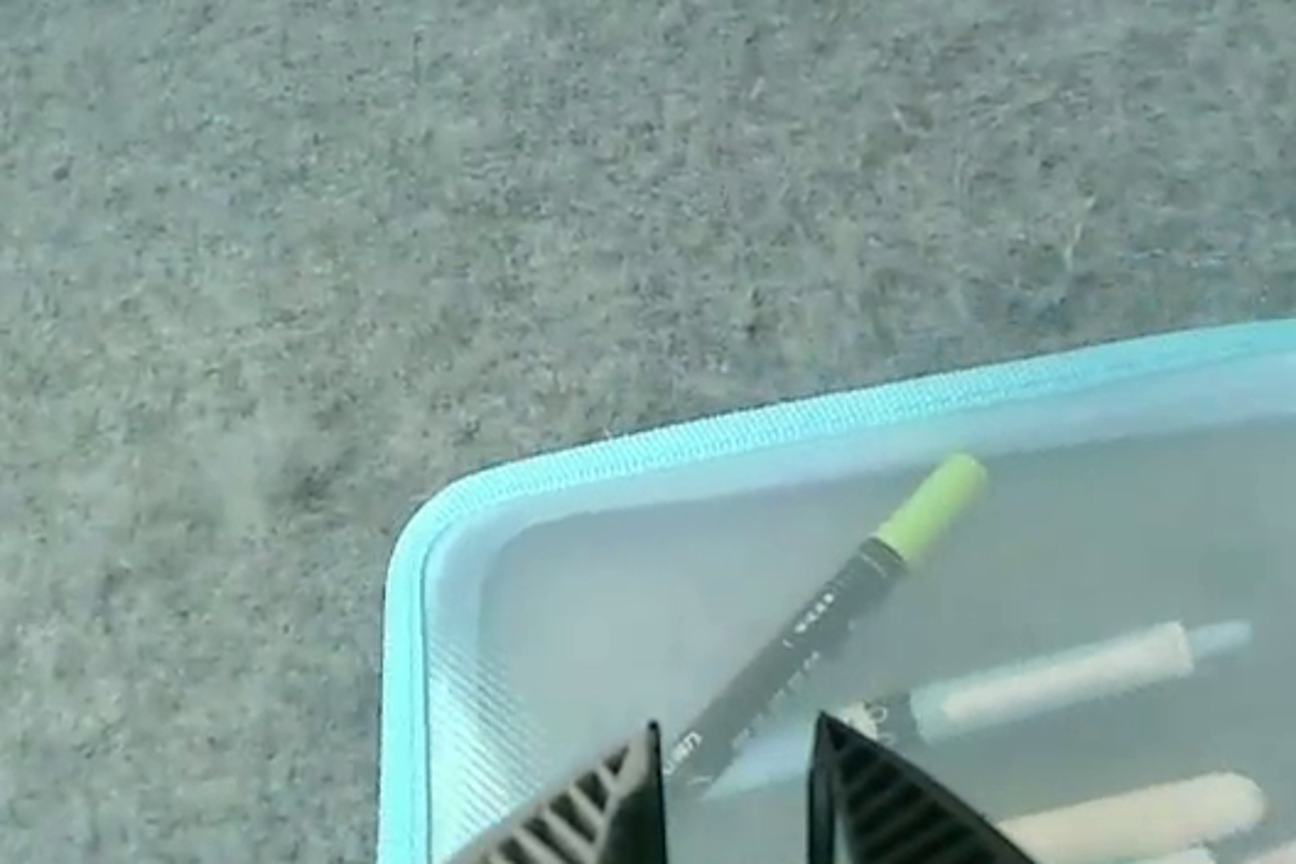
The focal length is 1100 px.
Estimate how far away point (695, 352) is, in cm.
22.7
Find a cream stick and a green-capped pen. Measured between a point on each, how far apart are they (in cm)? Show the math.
Cream stick: pixel (1130, 816), depth ≈ 15.9 cm
Green-capped pen: pixel (838, 607), depth ≈ 17.5 cm
Difference across the image ≈ 5.1 cm
Depth difference = 17.5 − 15.9 = 1.6 cm
Straight-line distance = √(difference across the image² + depth difference²) = √(5.1² + 1.6²) = 5.3 cm
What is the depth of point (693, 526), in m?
0.18
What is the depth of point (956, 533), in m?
0.17
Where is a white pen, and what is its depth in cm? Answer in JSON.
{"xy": [1059, 681], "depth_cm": 16.7}
